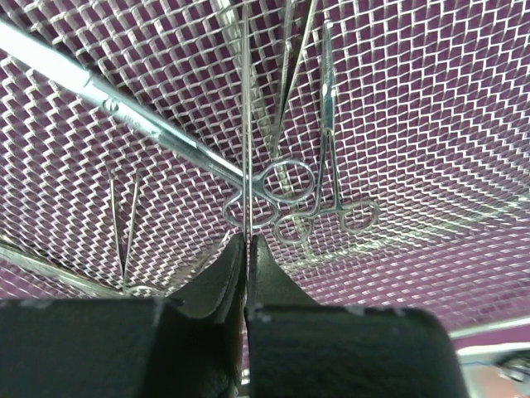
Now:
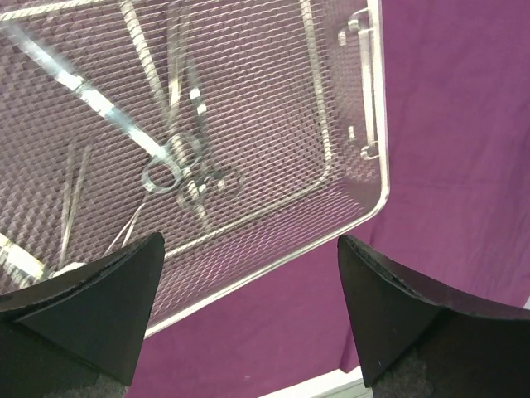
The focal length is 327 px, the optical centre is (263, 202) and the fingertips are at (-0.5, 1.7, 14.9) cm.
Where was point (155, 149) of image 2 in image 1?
[244, 177]
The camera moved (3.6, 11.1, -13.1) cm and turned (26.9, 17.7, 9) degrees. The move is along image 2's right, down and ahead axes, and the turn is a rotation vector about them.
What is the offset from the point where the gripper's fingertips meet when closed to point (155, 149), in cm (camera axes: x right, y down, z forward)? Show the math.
Same point in image 1: (244, 177)
Lens distortion: small
Corrected for the turn = (244, 177) rotated by (-26.9, -17.7, -9) degrees = (138, 356)
Parallax in y = 356 - 149 = 207 px
Pixels from centre = 356 - 202 = 154 px
Depth = (focal length * move down - pixels from centre * move ahead) / parallax = (327 * 11.1 - 154 * (-13.1)) / 207 = (3629.7 - (-2017.4)) / 207 = 5647.1 / 207 = 27.3 cm
Right of the camera = (x - centre x) * depth / focal length = (155 - 263) * 27.3 / 327 = -9.0 cm
Down from the camera = (y - centre y) * depth / focal length = (149 - 202) * 27.3 / 327 = -4.4 cm
From the fingertips = (right, down, depth) - fingertips = (-9.0, -4.4, 27.3) - (-0.5, 1.7, 14.9) = (-8.5, -6.1, 12.4) cm
Would closing now pinch that exact spot? no
